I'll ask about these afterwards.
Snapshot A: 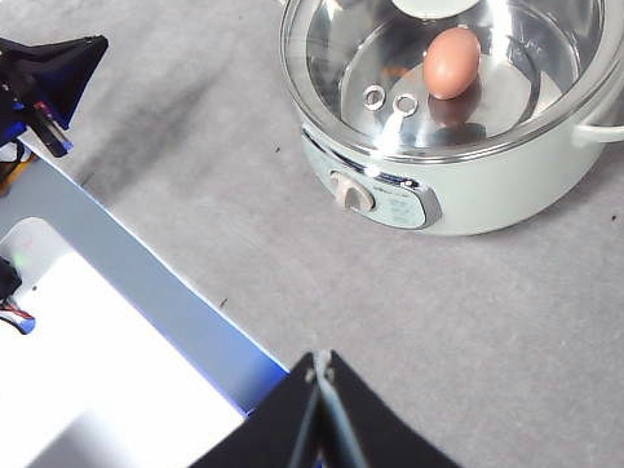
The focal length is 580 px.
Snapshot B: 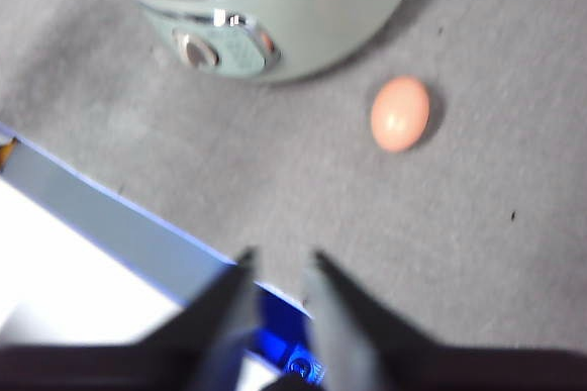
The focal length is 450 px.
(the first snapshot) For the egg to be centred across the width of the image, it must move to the left.
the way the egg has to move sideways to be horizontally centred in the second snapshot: left.
